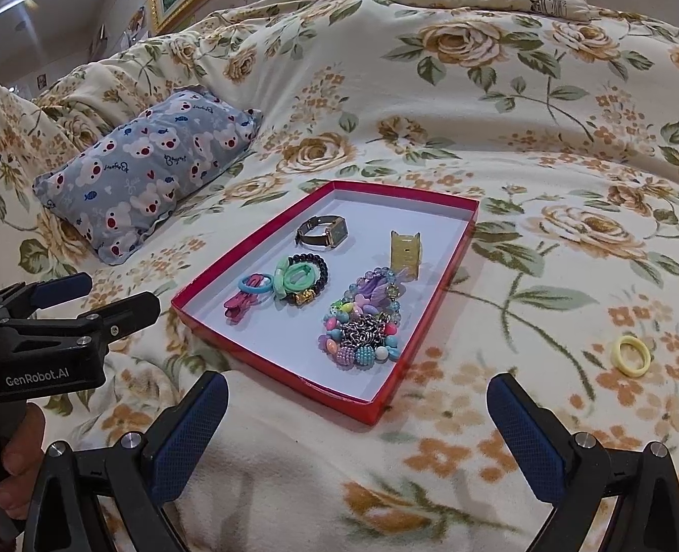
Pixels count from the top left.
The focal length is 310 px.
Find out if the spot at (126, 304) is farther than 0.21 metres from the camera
no

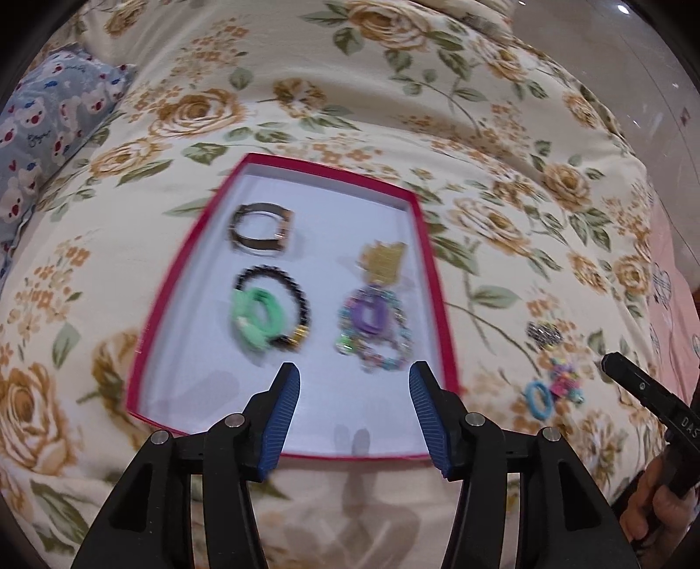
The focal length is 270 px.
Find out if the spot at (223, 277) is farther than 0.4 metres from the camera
no

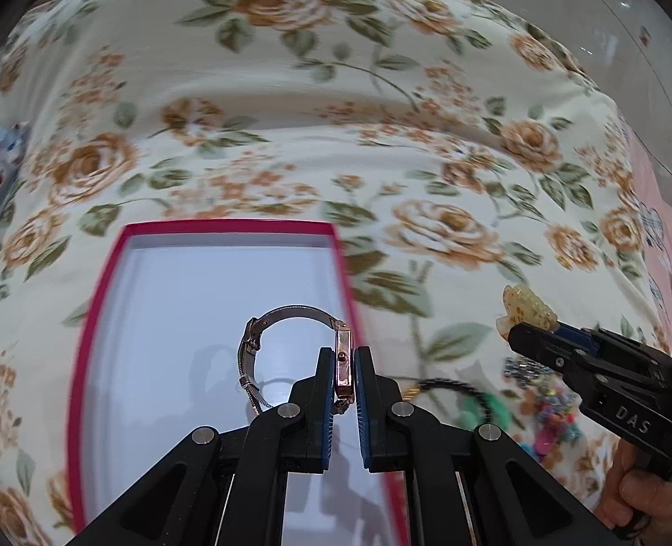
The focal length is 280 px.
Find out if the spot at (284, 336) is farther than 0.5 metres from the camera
no

